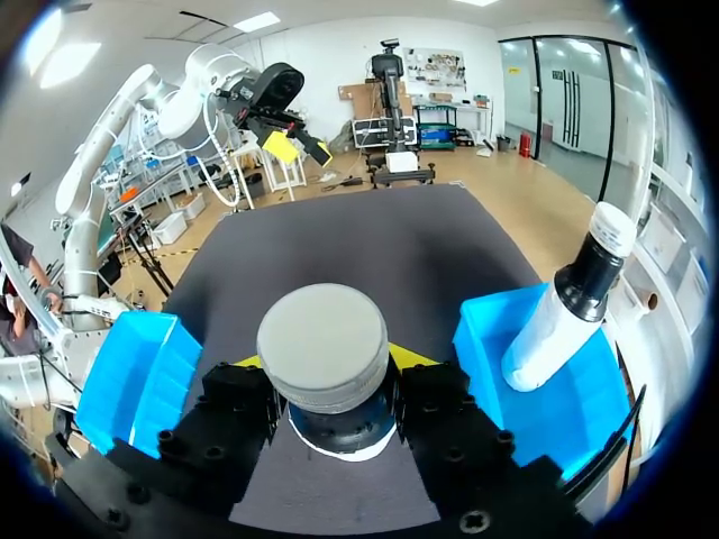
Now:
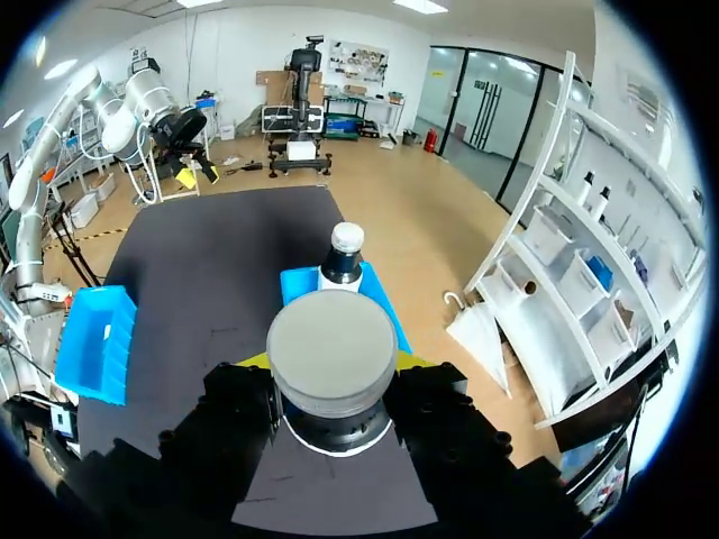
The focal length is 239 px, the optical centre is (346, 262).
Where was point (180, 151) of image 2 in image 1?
[268, 118]
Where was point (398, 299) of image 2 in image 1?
hidden
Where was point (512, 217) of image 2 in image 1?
[634, 215]
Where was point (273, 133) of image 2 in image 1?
[368, 147]
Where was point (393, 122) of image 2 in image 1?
[485, 128]
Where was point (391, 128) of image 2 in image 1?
[485, 134]
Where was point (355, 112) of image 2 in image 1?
[446, 120]
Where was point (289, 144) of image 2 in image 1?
[388, 156]
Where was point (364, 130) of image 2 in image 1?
[458, 139]
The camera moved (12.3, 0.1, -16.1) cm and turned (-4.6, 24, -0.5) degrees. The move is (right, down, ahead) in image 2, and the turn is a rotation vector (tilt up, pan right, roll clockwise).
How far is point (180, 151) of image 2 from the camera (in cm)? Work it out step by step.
In image 1: (268, 118)
Lens distortion: too large to triangulate
Depth ≈ 35.5 cm
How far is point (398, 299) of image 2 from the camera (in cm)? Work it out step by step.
In image 1: hidden, so can't triangulate
Depth ≈ 150.0 cm
